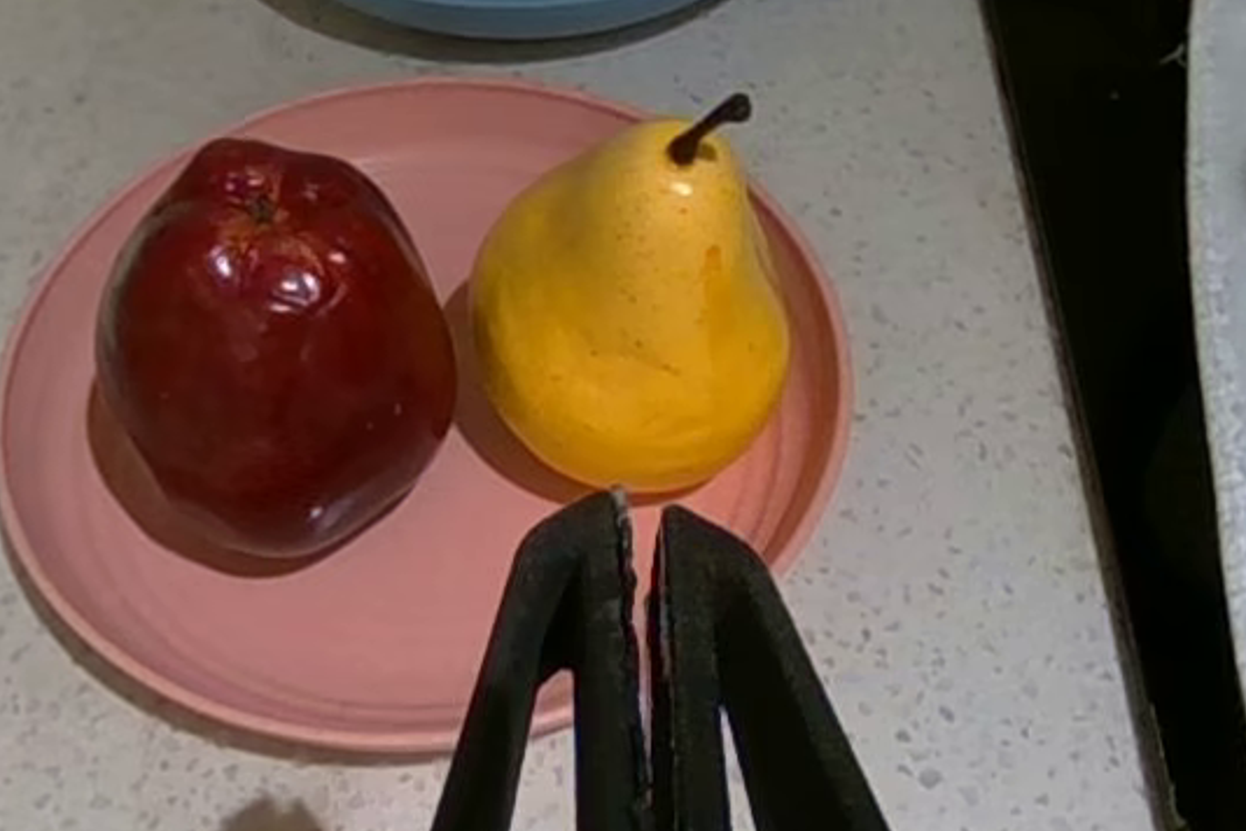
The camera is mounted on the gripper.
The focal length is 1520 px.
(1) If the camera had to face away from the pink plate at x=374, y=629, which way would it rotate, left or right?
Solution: Right.
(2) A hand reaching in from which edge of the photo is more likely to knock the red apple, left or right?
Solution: Left.
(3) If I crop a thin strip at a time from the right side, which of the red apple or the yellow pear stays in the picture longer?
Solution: The red apple.
